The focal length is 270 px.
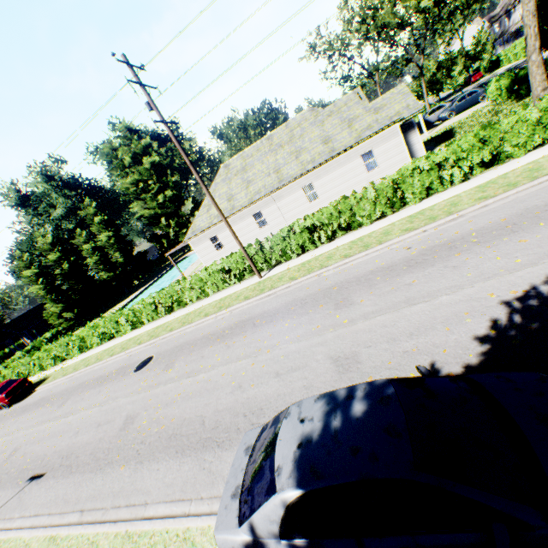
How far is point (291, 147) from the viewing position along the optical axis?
78.0 feet

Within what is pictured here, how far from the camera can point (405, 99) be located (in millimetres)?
19938

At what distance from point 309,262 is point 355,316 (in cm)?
595

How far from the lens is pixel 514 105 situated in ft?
65.8

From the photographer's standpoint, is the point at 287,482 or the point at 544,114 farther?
the point at 544,114

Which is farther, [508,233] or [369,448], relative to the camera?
[508,233]

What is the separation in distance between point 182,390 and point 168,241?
160 ft

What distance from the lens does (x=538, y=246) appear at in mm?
6727

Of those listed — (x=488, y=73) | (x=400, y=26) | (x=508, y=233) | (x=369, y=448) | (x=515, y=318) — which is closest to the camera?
(x=369, y=448)

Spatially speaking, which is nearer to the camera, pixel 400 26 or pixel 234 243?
pixel 234 243

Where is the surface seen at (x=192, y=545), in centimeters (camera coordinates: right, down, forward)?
(-140, 467, 470)

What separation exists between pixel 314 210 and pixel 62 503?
2177cm

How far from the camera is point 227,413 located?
7336mm

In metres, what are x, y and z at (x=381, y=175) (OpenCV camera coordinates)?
(8.33, -7.60, 21.25)

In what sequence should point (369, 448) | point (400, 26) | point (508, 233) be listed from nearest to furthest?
1. point (369, 448)
2. point (508, 233)
3. point (400, 26)

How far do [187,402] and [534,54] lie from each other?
24036mm

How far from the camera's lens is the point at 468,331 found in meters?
5.65

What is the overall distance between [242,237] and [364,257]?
52.8 ft

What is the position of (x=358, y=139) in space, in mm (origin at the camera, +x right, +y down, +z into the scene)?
(6272, -10028, 20375)

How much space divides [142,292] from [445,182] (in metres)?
38.7

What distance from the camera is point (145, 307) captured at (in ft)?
65.7

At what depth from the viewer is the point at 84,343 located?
22.4m

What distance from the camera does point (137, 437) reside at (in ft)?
27.9
